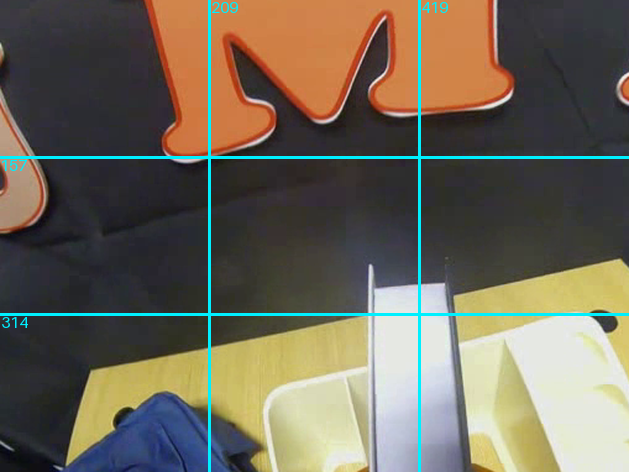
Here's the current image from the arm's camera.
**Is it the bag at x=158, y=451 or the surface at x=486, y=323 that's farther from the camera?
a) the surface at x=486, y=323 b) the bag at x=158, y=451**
a

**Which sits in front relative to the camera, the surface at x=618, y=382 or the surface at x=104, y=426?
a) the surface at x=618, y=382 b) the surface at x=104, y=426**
a

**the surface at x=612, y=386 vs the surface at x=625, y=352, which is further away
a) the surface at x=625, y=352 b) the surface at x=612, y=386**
a

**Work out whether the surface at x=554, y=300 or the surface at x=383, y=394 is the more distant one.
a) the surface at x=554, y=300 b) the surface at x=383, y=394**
a

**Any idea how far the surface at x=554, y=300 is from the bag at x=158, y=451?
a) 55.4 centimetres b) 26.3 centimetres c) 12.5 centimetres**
a

